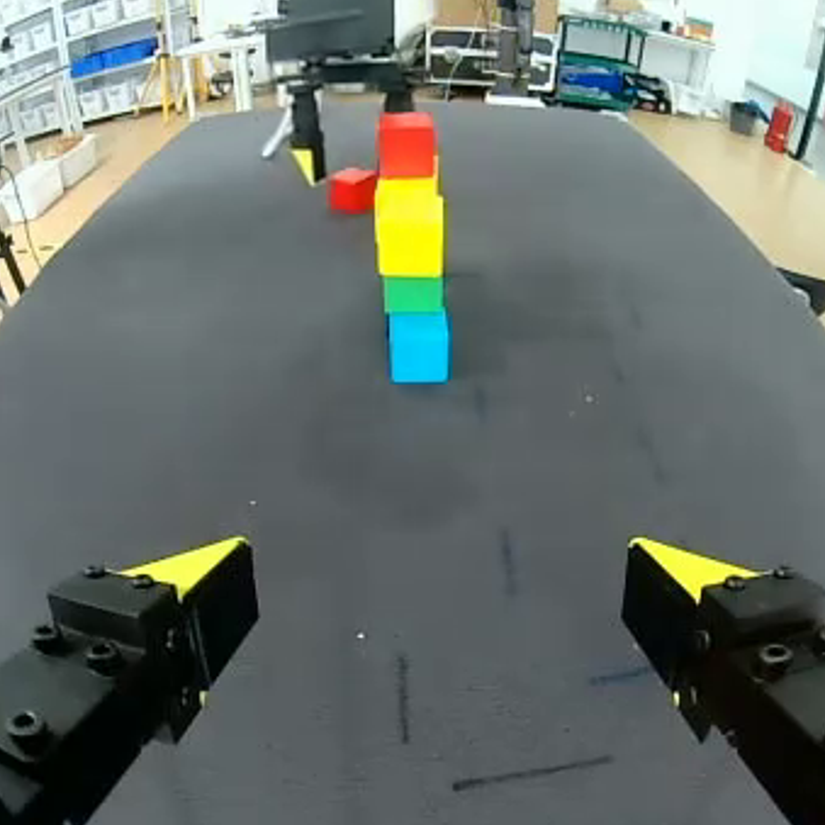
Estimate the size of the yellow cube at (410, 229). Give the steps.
True size ≈ 3.7 cm
Opposite edges: (410, 198), (410, 276)
Size in the image = 276 - 198 = 78 px
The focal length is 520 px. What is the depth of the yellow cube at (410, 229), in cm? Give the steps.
Distance from the camera = focal length * true size / size in the image = 520 * 3.7 / 78 = 24.7 cm
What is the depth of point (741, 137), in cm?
363.6
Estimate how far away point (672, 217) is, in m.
0.454
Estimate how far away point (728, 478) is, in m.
0.235
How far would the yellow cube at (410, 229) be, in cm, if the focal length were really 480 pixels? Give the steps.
Distance from the camera = focal length * true size / size in the image = 480 * 3.7 / 78 = 22.8 cm
